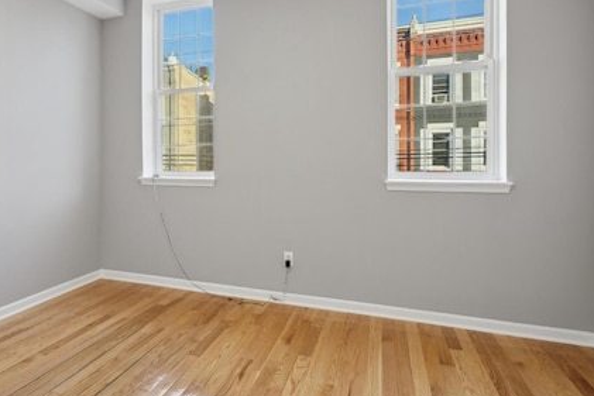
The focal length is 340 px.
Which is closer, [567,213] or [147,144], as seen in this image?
[567,213]

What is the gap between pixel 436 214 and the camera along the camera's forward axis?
100 inches

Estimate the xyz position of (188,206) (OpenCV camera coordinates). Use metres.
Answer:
(-0.99, 0.06, 3.02)

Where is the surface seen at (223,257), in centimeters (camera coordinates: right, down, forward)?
(-65, 49, 296)

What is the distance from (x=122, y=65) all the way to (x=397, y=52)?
8.17 ft

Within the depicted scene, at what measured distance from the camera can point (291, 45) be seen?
8.67 ft

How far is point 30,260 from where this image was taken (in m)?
2.58

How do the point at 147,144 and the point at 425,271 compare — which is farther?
the point at 147,144

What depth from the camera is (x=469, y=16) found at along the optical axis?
2495 mm

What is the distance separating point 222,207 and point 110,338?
1.23m

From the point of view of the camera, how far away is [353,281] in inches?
107

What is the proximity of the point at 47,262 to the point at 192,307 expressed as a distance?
1.29m

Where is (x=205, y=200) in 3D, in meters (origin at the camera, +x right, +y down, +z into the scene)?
(-0.82, 0.01, 2.98)

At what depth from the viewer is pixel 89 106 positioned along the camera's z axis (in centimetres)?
301

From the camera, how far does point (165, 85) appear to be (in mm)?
3205

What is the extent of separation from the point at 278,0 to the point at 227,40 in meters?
0.52

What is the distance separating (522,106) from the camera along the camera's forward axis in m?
2.33

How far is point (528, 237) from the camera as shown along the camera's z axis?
7.93 ft

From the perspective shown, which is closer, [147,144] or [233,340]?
[233,340]

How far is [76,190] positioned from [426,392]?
304 cm

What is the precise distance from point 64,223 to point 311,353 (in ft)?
7.67
